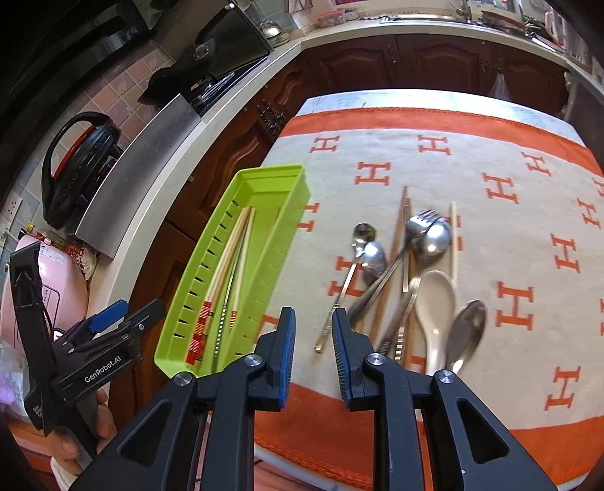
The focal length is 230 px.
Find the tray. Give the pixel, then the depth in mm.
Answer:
(272, 176), 308 mm

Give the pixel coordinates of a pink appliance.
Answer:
(46, 287)

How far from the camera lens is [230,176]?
0.486 metres

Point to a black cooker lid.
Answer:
(75,166)

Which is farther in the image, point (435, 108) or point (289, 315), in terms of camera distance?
point (435, 108)

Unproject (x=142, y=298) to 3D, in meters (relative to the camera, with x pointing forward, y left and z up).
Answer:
(0.322, 0.297, -0.068)

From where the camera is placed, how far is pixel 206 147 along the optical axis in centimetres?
38.3

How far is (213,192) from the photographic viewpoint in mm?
451

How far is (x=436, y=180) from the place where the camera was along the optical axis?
0.814ft

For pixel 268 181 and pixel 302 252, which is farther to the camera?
pixel 268 181

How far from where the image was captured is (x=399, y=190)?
261 mm

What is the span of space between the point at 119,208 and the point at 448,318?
1.595ft

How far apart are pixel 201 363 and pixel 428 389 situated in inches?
10.87

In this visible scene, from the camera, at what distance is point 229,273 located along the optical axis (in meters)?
0.297

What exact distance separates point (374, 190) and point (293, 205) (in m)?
0.103

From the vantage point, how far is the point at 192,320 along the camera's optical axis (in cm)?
27.8

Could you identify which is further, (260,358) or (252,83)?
(252,83)

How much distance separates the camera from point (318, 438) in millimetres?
173

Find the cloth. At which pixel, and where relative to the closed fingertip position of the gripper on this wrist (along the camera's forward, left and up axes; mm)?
(510,233), offset (56, -219, 65)

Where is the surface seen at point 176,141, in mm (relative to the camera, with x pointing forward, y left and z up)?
(368, 279, 241)

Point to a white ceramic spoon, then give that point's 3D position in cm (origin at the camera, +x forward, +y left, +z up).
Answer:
(433, 302), at (18.4, -10.8, -3.8)

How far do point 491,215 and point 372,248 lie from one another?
15.1 cm
